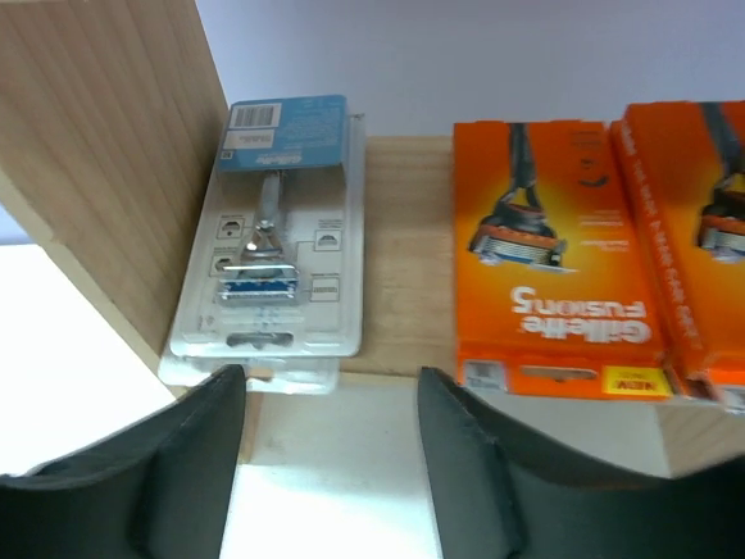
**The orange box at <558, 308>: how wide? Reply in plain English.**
About 97 millimeters.

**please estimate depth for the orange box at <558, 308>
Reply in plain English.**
Approximately 260 millimeters.

